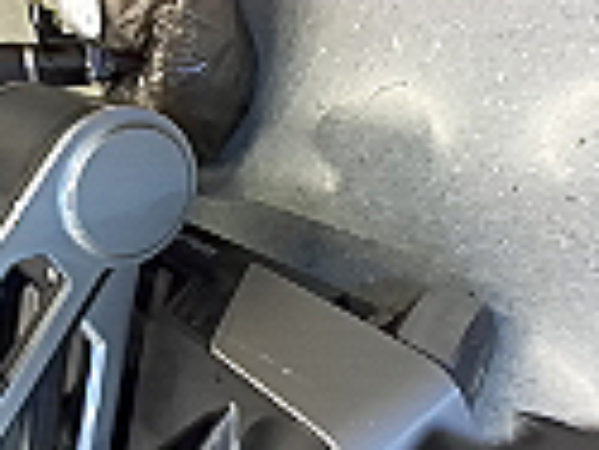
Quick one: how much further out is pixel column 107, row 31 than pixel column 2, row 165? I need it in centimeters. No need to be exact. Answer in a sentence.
Pixel column 107, row 31 is farther from the camera than pixel column 2, row 165 by 17 cm.
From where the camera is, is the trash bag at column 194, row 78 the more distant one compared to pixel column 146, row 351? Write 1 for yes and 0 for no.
1
